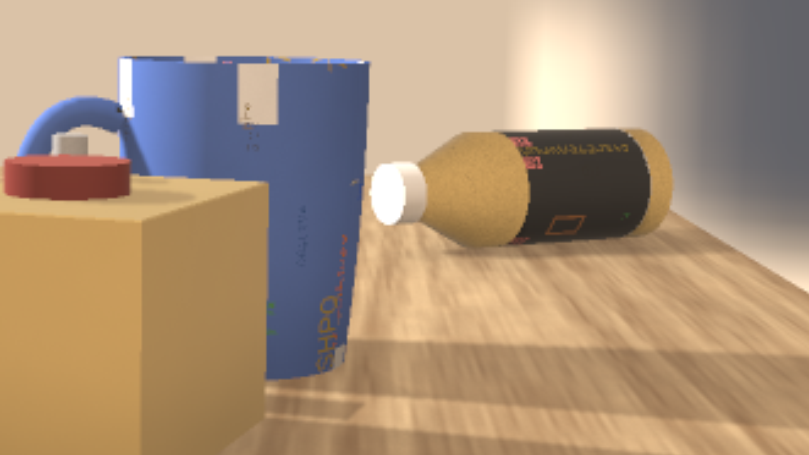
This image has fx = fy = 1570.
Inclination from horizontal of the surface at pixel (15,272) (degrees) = 90°
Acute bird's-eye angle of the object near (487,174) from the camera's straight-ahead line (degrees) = 56°
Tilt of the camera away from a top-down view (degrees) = 82°
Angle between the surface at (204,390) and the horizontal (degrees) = 90°
